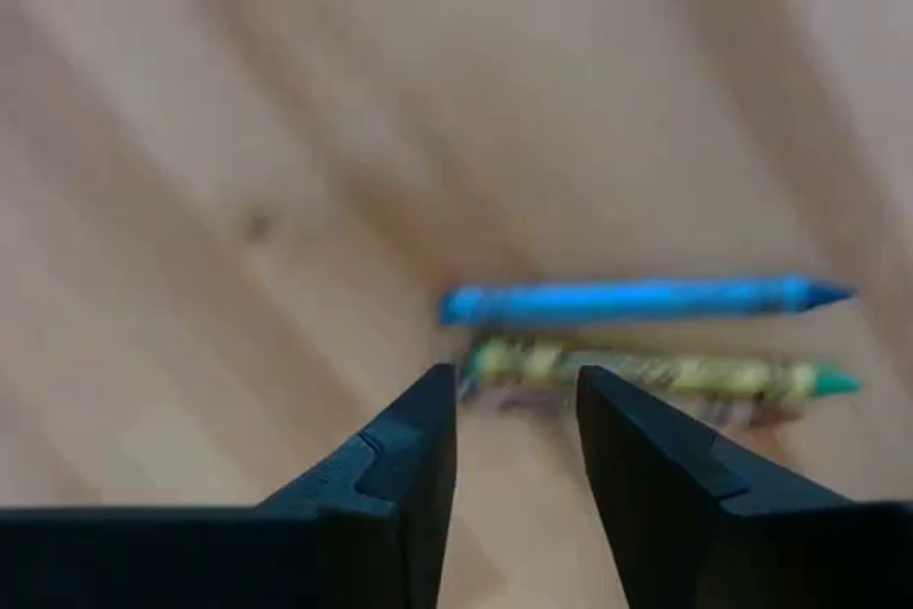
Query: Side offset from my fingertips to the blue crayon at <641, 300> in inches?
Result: right: 1.1
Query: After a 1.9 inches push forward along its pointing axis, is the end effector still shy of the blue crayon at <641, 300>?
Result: No
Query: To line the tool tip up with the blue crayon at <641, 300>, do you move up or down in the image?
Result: up
